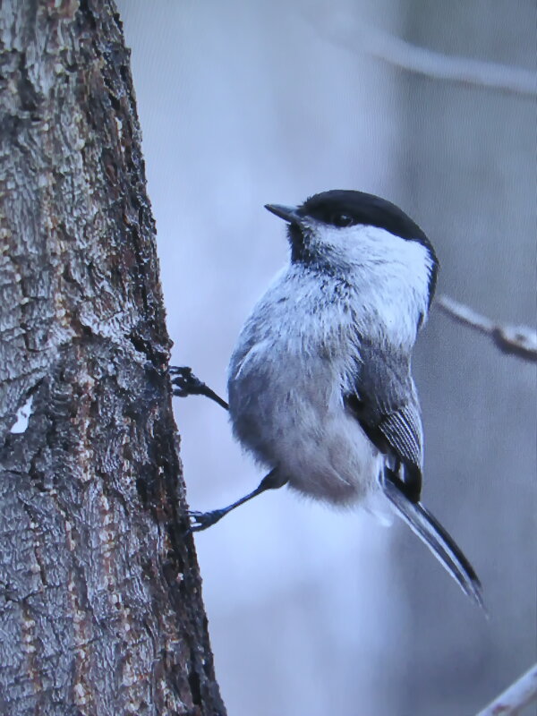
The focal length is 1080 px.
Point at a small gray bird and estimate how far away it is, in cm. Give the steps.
Pixel: (339, 366)
Endpoints: (332, 191), (346, 502)
Apparent size = √((346 - 332)² + (502 - 191)²) = 311 px
True size ≈ 7.1 cm
Depth = focal length × true size / apparent size = 1080 × 7.1 / 311 = 24.7 cm
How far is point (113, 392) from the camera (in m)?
0.20
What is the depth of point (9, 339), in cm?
19.4
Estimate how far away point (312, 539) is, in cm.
24.8
